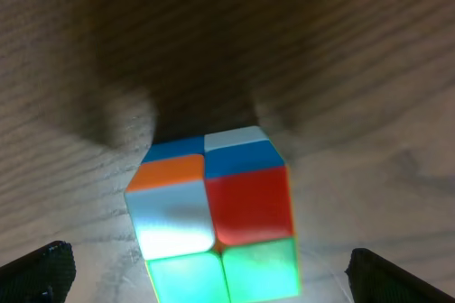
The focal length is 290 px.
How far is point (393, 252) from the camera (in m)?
0.15
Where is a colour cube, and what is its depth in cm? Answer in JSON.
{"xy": [208, 201], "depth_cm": 8.7}
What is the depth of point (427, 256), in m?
0.15
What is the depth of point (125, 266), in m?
0.15
